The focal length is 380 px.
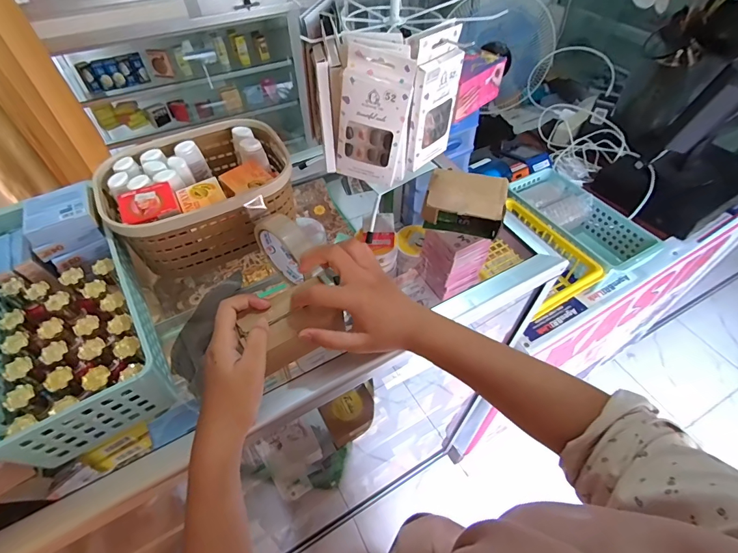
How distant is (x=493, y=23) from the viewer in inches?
56.71

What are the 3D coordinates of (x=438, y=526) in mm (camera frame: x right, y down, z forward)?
(86, 309, 474)

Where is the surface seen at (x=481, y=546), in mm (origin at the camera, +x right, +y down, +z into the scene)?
(87, 210, 297)

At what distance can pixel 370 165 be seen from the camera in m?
0.440

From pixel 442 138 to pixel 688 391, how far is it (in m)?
1.526

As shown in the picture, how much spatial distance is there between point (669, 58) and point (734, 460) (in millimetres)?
1313

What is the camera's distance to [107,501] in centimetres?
46.5

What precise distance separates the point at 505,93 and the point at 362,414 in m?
2.240

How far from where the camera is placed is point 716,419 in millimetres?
1333

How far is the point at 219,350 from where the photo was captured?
1.148ft

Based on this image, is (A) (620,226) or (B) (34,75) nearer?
(A) (620,226)

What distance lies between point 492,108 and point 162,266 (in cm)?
251.4

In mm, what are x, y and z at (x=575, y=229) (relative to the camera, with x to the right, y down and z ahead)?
(462, -105, 855)

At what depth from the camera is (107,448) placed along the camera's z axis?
0.527 m

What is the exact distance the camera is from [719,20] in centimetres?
81.0

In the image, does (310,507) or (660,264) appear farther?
(310,507)

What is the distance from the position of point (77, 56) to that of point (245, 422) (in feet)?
6.589

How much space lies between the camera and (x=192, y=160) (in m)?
0.499

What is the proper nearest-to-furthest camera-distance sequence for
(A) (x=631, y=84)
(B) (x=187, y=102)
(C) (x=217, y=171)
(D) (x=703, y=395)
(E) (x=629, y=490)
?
(E) (x=629, y=490), (C) (x=217, y=171), (A) (x=631, y=84), (D) (x=703, y=395), (B) (x=187, y=102)

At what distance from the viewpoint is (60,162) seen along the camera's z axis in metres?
1.079

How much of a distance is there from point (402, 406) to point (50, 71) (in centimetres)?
152.2

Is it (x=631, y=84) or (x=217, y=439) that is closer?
(x=217, y=439)

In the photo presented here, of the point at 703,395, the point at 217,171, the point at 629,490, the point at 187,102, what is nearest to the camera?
the point at 629,490
